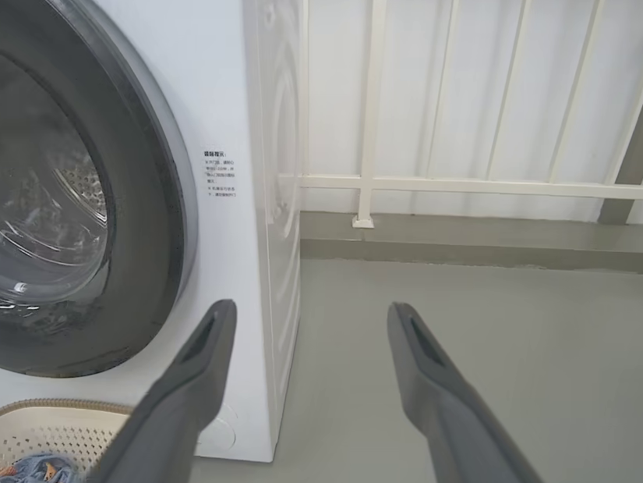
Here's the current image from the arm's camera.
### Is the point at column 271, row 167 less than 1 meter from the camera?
yes

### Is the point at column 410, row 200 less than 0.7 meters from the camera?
no

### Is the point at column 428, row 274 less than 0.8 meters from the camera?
no

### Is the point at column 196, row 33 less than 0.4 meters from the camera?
yes

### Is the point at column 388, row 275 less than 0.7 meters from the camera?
no

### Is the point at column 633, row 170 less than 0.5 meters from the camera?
no

